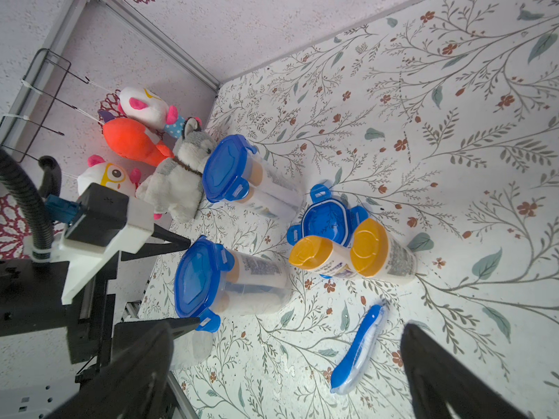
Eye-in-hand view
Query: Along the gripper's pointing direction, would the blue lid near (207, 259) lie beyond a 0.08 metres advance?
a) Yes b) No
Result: a
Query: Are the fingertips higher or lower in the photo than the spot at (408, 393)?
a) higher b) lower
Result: a
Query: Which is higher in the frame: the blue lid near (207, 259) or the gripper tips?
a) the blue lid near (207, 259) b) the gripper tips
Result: a
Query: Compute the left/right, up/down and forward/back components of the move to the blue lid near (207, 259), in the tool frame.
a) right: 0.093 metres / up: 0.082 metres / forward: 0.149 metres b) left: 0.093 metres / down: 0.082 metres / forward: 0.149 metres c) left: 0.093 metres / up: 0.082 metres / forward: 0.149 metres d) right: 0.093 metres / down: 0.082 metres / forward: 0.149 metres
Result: b
